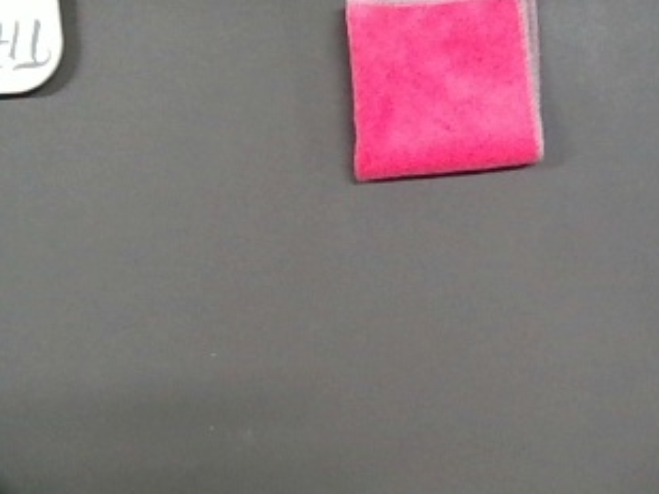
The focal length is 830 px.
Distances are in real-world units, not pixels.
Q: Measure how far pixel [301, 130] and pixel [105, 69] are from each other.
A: About 0.136 m.
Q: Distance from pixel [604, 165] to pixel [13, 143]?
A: About 0.394 m.
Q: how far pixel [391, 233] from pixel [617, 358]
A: About 0.176 m.
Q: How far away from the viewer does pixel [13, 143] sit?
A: About 0.570 m.
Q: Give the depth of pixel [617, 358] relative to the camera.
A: About 0.547 m.
